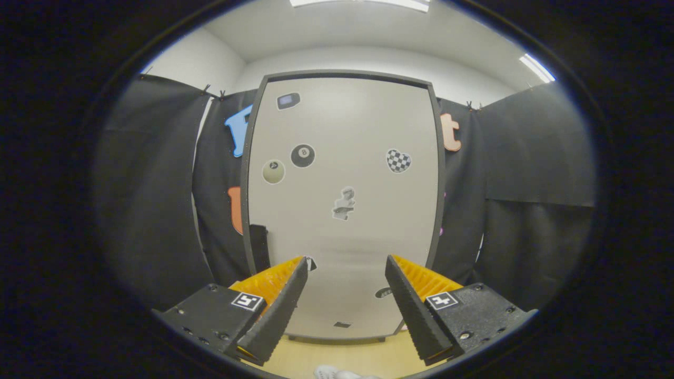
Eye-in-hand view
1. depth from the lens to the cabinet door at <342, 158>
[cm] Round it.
Around 28cm.
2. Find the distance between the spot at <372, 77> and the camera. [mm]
Its depth is about 272mm.
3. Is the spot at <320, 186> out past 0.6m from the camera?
No.
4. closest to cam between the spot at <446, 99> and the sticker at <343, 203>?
Should be the sticker at <343, 203>.
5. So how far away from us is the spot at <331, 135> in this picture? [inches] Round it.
Depth: 11in.
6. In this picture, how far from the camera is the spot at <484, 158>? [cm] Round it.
That's 75cm.
